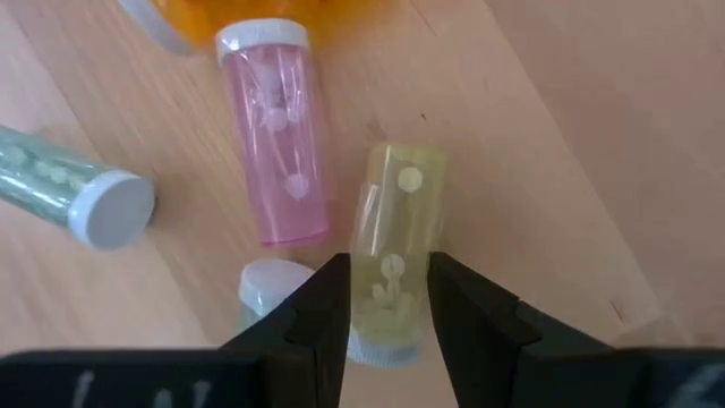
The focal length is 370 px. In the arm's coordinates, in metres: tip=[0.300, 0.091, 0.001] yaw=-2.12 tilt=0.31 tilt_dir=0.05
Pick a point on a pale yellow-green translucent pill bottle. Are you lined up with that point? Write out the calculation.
Pale yellow-green translucent pill bottle: pixel (390, 255)
Going straight down, the gripper lands at: (397, 267)
Gap right in the picture ~ -0.002 m
Gap up in the picture ~ 0.003 m
Picture right, in the arm's axes = (cos(yaw), sin(yaw)) = (cos(-2.12), sin(-2.12)) = (-0.522, -0.853)
Picture up, in the arm's axes = (-sin(yaw), cos(yaw)) = (0.853, -0.522)
Move = gap right * picture right + gap up * picture up = -0.002 * (-0.522, -0.853) + 0.003 * (0.853, -0.522) = (0.004, 0.000) m
New position = tip + move = (0.300, 0.091) + (0.004, 0.000) = (0.304, 0.091) m
Distance to move = sqrt(0.004**2 + 0.000**2) = 0.004 m
Lined up (within 0.02 m)? 0.004 < 0.02, so yes
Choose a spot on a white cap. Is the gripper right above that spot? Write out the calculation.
White cap: pixel (264, 36)
Going straight down, the gripper lands at: (397, 267)
Gap right in the picture ~ -0.036 m
Gap up in the picture ~ 0.064 m
Picture right, in the arm's axes = (cos(yaw), sin(yaw)) = (cos(-2.12), sin(-2.12)) = (-0.522, -0.853)
Picture up, in the arm's axes = (-sin(yaw), cos(yaw)) = (0.853, -0.522)
Move = gap right * picture right + gap up * picture up = -0.036 * (-0.522, -0.853) + 0.064 * (0.853, -0.522) = (0.073, -0.003) m
New position = tip + move = (0.300, 0.091) + (0.073, -0.003) = (0.373, 0.088) m
Distance to move = sqrt(0.073**2 + (-0.003)**2) = 0.073 m
Lined up (within 0.02 m)? 0.073 >= 0.02, so no
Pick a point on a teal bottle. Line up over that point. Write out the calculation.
Teal bottle: pixel (68, 186)
Going straight down, the gripper lands at: (397, 267)
Gap right in the picture ~ -0.099 m
Gap up in the picture ~ 0.024 m
Picture right, in the arm's axes = (cos(yaw), sin(yaw)) = (cos(-2.12), sin(-2.12)) = (-0.522, -0.853)
Picture up, in the arm's axes = (-sin(yaw), cos(yaw)) = (0.853, -0.522)
Move = gap right * picture right + gap up * picture up = -0.099 * (-0.522, -0.853) + 0.024 * (0.853, -0.522) = (0.072, 0.072) m
New position = tip + move = (0.300, 0.091) + (0.072, 0.072) = (0.372, 0.163) m
Distance to move = sqrt(0.072**2 + 0.072**2) = 0.102 m
Already lined up (within 0.02 m)? 0.102 >= 0.02, so no
